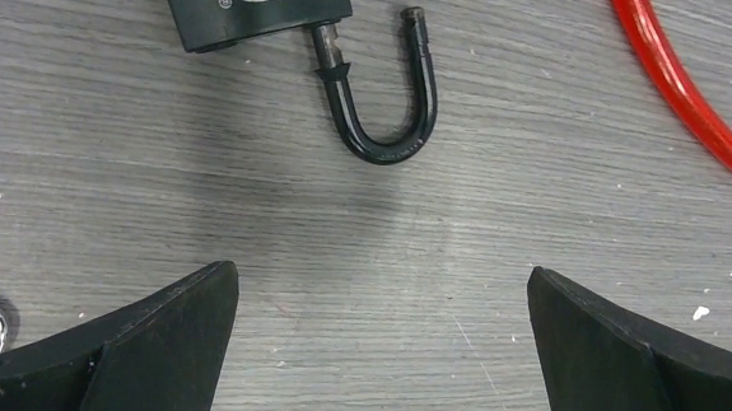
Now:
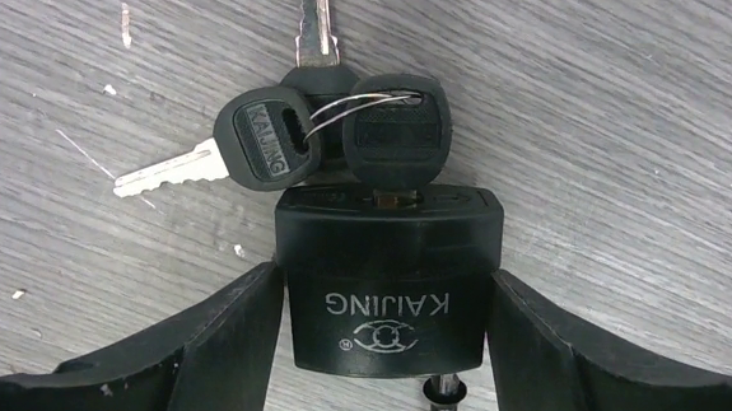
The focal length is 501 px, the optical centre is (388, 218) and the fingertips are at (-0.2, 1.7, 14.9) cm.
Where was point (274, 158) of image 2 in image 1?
out of view
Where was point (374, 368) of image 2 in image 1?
[257, 22]
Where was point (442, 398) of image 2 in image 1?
[332, 71]
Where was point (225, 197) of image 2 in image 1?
out of view
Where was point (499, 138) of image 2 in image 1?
out of view
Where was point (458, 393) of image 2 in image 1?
[345, 67]
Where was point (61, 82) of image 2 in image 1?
out of view
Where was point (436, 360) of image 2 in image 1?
[311, 5]
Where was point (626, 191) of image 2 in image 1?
out of view
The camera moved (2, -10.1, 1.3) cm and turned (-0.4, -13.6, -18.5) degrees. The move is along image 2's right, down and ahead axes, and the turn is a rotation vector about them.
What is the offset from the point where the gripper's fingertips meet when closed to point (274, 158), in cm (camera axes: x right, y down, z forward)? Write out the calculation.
In image 1: out of view, so can't triangulate
Depth by eye ≈ 13.1 cm
Right of the camera = (x - centre x) * depth / focal length = (274 - 388) * 13.1 / 501 = -3.0 cm
Down from the camera = (y - centre y) * depth / focal length = (158 - 218) * 13.1 / 501 = -1.6 cm
Offset = (right, down, depth) - fingertips = (-3.0, -1.6, 13.1) - (-0.2, 1.7, 14.9) = (-2.8, -3.3, -1.8) cm
Would closing now pinch that exact spot? no
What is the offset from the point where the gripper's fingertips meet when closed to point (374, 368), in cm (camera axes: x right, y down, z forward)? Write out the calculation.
In image 1: (257, 22)
Lens distortion: small
Corrected for the turn = (257, 22) rotated by (0.4, 13.6, 18.5) degrees = (444, 9)
Parallax in y = 9 - 368 = -359 px
Pixels from centre = 9 - 218 = -209 px
Depth = (focal length * move down - pixels from centre * move ahead) / parallax = (501 * (-10.1) - (-209) * 1.3) / (-359) = (-5060.1 - (-271.7)) / (-359) = -4788.4 / (-359) = 13.3 cm
Right of the camera = (x - centre x) * depth / focal length = (374 - 388) * 13.3 / 501 = -0.4 cm
Down from the camera = (y - centre y) * depth / focal length = (368 - 218) * 13.3 / 501 = 4.0 cm
Offset = (right, down, depth) - fingertips = (-0.4, 4.0, 13.3) - (-0.2, 1.7, 14.9) = (-0.2, 2.3, -1.6) cm
Would closing now pinch that exact spot? maybe
